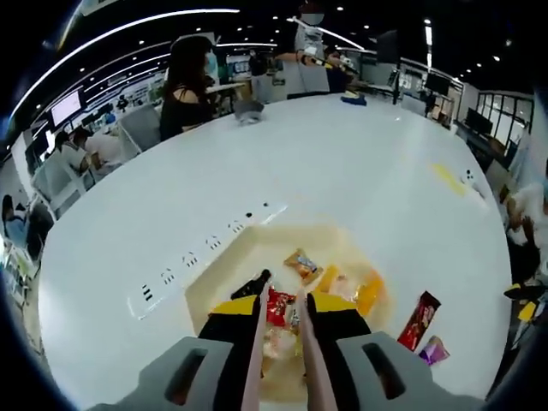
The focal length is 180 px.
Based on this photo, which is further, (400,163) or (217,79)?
(217,79)

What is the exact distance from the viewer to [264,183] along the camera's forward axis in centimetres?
34.0

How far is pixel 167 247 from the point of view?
0.24 metres

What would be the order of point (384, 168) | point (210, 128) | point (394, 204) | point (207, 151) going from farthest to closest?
point (210, 128)
point (207, 151)
point (384, 168)
point (394, 204)

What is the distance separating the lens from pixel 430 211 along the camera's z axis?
0.894ft

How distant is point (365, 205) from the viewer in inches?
11.41

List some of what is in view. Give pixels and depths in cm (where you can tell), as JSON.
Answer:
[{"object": "orange-brown packet", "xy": [303, 265], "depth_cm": 20.4}, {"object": "white table", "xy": [325, 171], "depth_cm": 36.4}, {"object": "black wrapper", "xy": [251, 285], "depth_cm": 18.6}, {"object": "cream tray", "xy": [224, 265], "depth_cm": 19.7}, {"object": "dark red bar", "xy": [419, 318]}, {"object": "purple packet", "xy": [433, 351]}]

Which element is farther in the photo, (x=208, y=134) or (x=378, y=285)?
(x=208, y=134)

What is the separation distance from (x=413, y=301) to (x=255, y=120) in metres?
0.69

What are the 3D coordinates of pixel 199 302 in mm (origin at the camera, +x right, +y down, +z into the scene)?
(-85, 99, 164)

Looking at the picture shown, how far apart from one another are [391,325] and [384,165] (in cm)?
36.4

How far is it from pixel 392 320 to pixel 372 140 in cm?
51.6

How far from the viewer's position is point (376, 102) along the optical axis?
43.82 inches

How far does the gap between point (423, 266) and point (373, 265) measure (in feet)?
0.29

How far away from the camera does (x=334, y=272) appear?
0.20 metres

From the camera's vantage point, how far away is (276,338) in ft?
0.44

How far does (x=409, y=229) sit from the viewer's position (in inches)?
9.71

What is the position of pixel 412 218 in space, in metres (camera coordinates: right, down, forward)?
(0.239, 0.015, 0.261)
